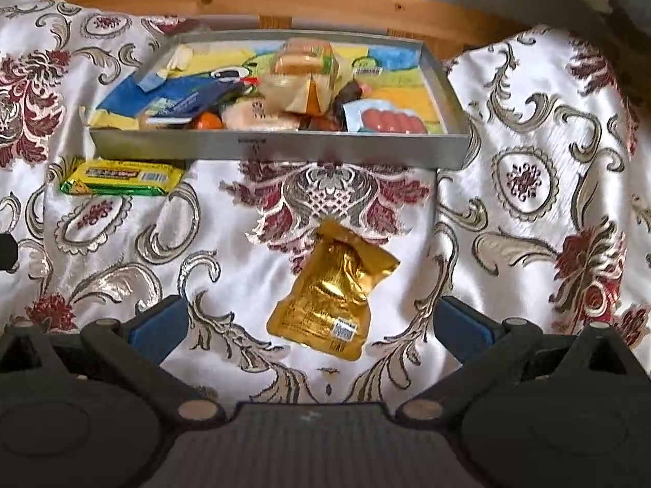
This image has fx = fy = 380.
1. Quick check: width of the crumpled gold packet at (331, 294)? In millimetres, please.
I'd put it at 57 millimetres.
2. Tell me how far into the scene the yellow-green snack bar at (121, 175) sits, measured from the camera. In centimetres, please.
Maybe 31.0 centimetres.
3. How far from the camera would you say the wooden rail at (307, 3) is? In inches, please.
That's 19.5 inches.
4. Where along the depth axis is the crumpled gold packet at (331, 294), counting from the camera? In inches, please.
That's 9.6 inches.
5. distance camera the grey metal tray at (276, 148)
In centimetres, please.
The depth is 31.5 centimetres.
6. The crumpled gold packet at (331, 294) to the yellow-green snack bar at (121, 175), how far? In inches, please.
approx 8.3 inches
